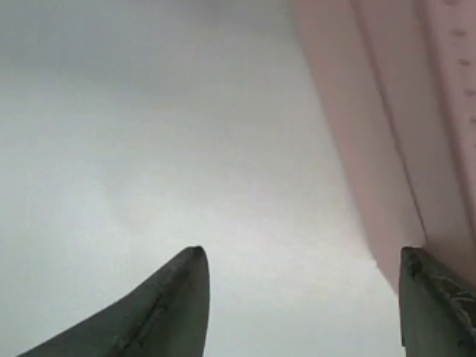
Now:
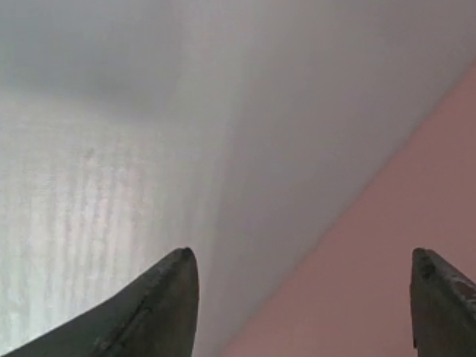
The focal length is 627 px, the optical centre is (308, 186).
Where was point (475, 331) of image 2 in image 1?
on the gripper
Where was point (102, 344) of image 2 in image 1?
on the gripper
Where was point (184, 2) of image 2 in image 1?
out of view
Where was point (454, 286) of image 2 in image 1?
on the gripper
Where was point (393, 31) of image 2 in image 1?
out of view
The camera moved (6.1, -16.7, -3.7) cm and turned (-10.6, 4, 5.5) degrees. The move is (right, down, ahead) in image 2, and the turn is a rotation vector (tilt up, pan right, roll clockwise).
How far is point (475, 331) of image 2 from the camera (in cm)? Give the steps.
In image 1: it moves with the camera, so can't triangulate
Depth by eye ≈ 9.2 cm
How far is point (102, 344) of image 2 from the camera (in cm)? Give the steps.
In image 1: it moves with the camera, so can't triangulate
Depth by eye ≈ 8.7 cm
